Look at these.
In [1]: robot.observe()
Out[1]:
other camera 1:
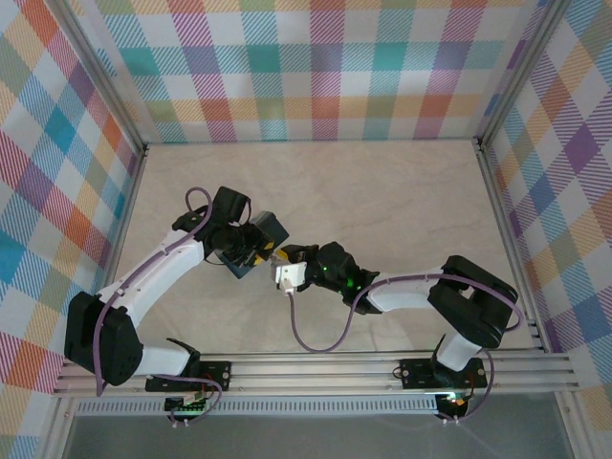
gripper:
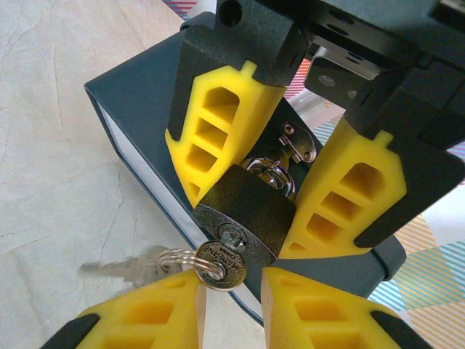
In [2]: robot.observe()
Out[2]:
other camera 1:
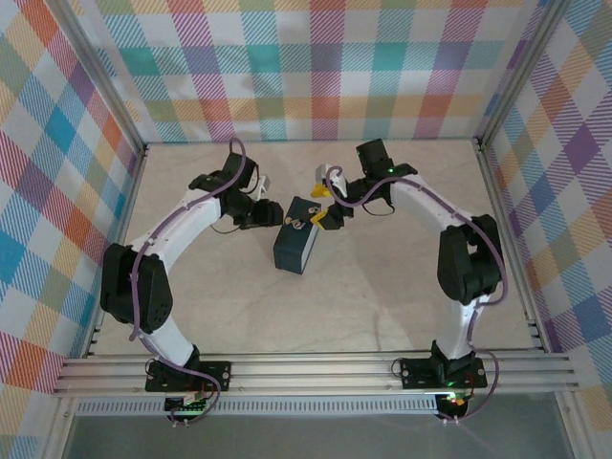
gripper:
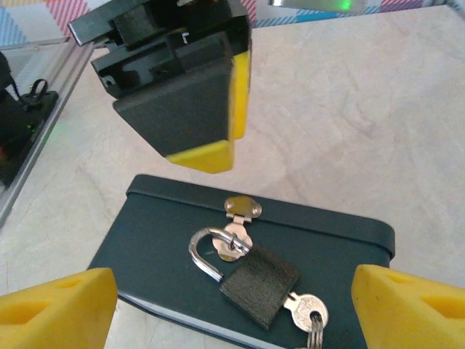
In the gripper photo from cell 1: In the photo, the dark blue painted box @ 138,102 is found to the left of the gripper.
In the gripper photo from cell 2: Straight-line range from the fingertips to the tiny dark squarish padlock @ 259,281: 4.9 cm.
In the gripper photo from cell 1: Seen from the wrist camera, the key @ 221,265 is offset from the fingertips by 0.4 cm to the left.
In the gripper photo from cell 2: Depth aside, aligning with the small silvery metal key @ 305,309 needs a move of 3.4 cm to the right and 4.3 cm down.
